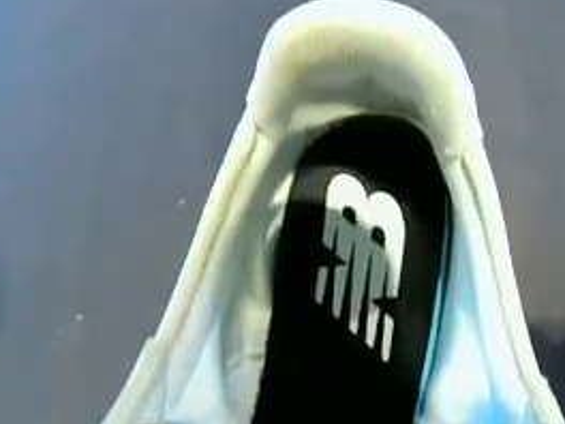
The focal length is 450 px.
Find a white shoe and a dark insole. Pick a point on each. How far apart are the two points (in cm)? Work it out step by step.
White shoe: at (334, 367), depth ≈ 15.1 cm
Dark insole: at (369, 210), depth ≈ 15.0 cm
Difference across the image ≈ 5.4 cm
Depth difference = 15.1 - 15.0 = 0.1 cm
Distance = √(difference across the image² + depth difference²) = √(5.4² + 0.1²) = 5.4 cm
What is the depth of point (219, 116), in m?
0.203
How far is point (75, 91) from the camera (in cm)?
20.6
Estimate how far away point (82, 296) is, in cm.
19.5
